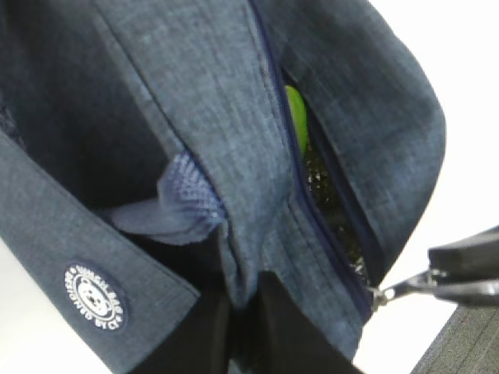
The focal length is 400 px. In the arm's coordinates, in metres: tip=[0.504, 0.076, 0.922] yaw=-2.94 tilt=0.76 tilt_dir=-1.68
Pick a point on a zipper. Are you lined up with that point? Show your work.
Zipper: at (301, 194)
Where the gripper would land if lowered straight down: (168, 313)
Error right in the image ≈ 0.011 m
Error up in the image ≈ 0.026 m
Image right, in the arm's axes = (cos(yaw), sin(yaw)) = (cos(-2.94), sin(-2.94)) = (-0.980, -0.200)
Image up, in the arm's axes = (-sin(yaw), cos(yaw)) = (0.200, -0.980)
Move = error right * image right + error up * image up = 0.011 * (-0.980, -0.200) + 0.026 * (0.200, -0.980) = (-0.006, -0.028) m
Target = tip + move = (0.504, 0.076) + (-0.006, -0.028) = (0.498, 0.048) m
Distance to move = sqrt((-0.006)^2 + (-0.028)^2) = 0.029 m
Lined up (within 0.02 m)? 0.029 >= 0.02, so no
